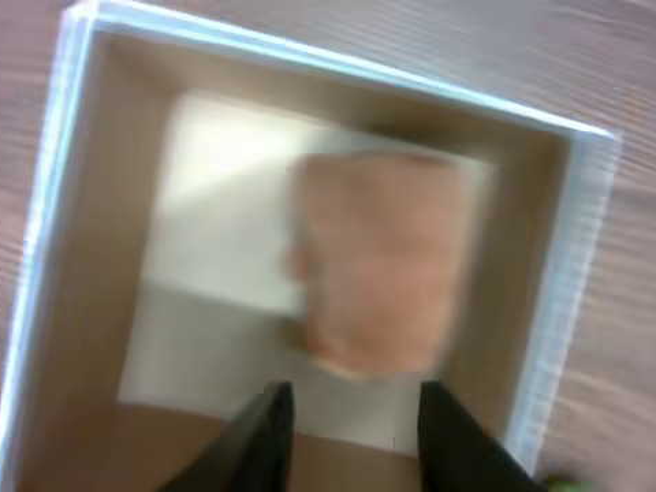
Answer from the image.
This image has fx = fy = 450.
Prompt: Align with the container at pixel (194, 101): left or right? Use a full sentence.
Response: Compared with the jaws, the container at pixel (194, 101) is off to the left.

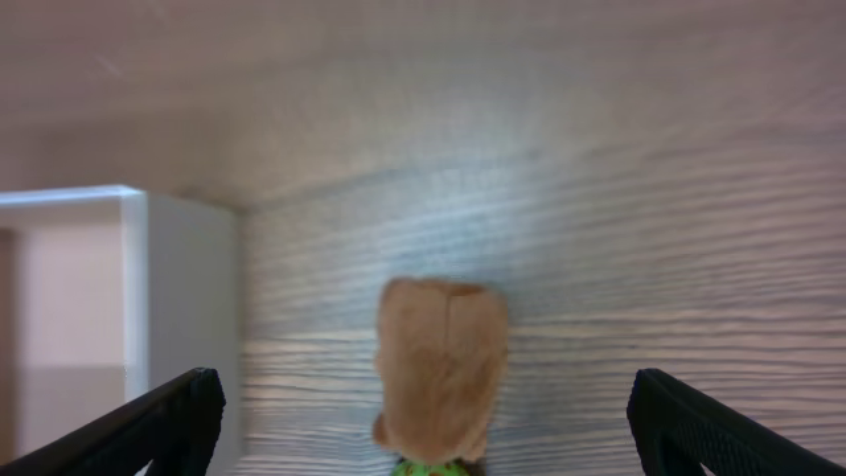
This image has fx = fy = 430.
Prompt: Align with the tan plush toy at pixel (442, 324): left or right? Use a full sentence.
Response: Compared with the jaws, the tan plush toy at pixel (442, 324) is off to the right.

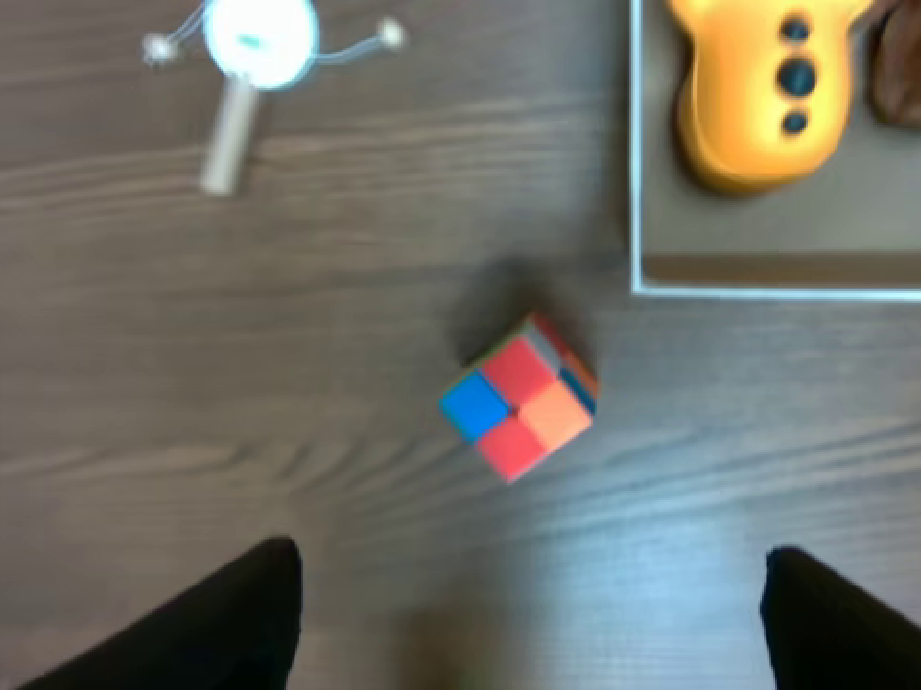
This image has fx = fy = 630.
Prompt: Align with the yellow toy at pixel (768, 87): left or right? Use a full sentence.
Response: Compared with the jaws, the yellow toy at pixel (768, 87) is off to the right.

